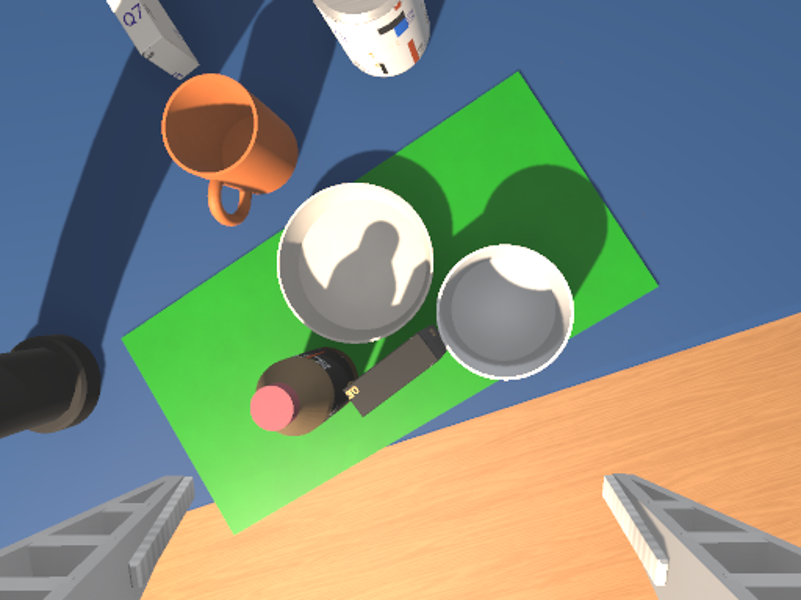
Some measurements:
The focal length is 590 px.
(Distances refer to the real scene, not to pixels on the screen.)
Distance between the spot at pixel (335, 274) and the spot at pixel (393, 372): 135 mm
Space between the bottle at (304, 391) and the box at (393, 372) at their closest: 12 mm
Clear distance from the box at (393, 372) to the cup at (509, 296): 6 mm
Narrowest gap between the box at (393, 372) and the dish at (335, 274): 12 mm
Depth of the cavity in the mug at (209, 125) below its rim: 88 mm
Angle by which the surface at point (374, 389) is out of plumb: 90 degrees
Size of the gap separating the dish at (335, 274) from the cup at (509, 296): 14 mm
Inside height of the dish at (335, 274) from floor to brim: 28 mm
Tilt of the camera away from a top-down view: 9 degrees
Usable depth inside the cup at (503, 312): 66 mm
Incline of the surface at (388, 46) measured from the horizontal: 90 degrees
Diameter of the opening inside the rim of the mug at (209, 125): 70 mm
